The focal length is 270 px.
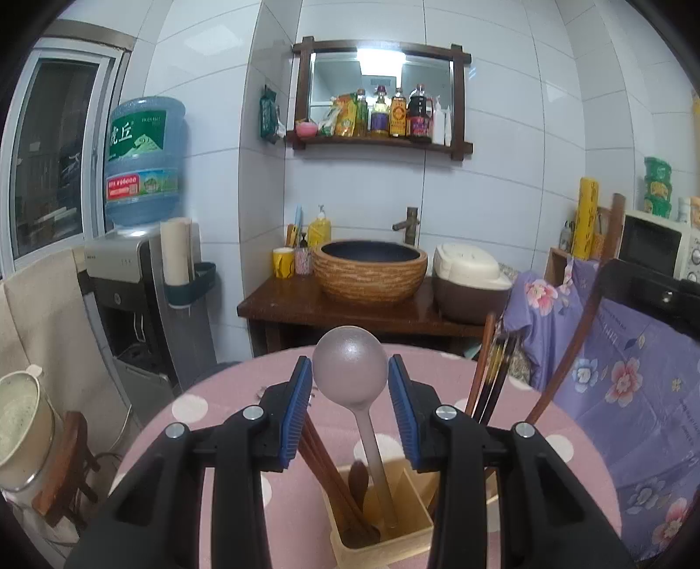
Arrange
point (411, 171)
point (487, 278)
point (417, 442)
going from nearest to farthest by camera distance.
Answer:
1. point (417, 442)
2. point (487, 278)
3. point (411, 171)

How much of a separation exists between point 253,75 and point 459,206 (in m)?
0.95

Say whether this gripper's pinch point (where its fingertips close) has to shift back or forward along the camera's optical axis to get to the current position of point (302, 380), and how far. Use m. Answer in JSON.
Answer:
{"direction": "back", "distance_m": 0.030}

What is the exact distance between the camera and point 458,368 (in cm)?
53.3

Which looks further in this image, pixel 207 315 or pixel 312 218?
pixel 312 218

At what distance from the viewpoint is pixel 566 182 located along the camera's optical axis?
0.90 m

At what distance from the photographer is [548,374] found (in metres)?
0.64

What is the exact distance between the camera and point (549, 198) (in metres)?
0.95

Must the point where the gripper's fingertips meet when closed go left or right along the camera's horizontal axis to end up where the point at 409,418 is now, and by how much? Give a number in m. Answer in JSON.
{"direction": "right", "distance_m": 0.019}

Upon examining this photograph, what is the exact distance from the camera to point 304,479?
11.41 inches

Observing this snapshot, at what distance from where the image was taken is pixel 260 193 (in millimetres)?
864

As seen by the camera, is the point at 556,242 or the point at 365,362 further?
the point at 556,242

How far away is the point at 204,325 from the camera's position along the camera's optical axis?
859mm

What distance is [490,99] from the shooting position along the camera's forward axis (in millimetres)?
827

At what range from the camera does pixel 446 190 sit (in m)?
1.02

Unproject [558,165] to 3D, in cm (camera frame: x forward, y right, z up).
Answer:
(88.2, 99.5, 61.8)

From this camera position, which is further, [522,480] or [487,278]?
[487,278]

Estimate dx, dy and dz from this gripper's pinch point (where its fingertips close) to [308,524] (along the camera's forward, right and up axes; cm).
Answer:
(9.7, -4.9, -23.6)

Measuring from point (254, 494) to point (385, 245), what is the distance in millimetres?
1010

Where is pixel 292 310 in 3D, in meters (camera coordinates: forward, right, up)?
(0.774, -0.170, -0.045)

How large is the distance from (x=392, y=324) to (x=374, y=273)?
0.494 ft

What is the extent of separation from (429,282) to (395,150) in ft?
1.83

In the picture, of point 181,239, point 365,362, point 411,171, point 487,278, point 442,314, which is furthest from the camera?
point 411,171

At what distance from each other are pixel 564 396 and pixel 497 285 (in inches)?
19.01

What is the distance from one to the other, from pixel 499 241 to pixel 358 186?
68.1 centimetres

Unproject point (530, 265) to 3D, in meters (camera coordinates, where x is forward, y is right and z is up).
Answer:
(1.087, 0.873, 0.142)

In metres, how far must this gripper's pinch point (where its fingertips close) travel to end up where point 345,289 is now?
0.65
